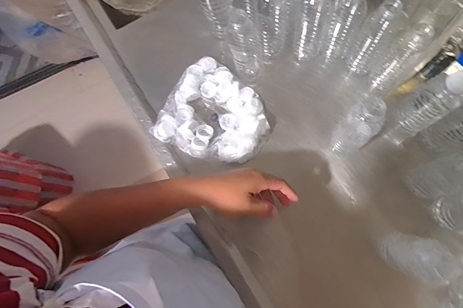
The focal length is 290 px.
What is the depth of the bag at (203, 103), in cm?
55.5
